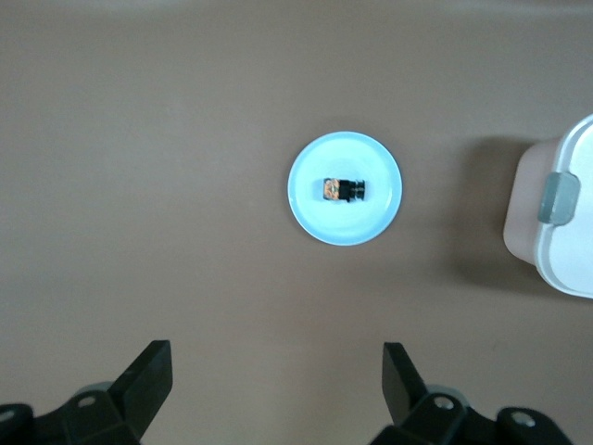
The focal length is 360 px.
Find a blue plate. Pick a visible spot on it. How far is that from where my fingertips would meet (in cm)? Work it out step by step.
Where the fingertips would meet: at (276, 362), depth: about 16.4 cm
Blue plate: at (343, 155), depth: about 59.6 cm
Ahead = object depth - fingertip depth = 59.6 - 16.4 = 43.2 cm
Right of the fingertips: about 8.3 cm
Down from the fingertips: about -18.0 cm
Distance = sqrt(ahead^2 + right^2 + down^2) = sqrt(43.2^2 + 8.3^2 + (-18.0)^2) = 47.5 cm
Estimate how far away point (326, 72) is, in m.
0.587
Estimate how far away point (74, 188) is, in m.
0.623
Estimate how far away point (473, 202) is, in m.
0.604
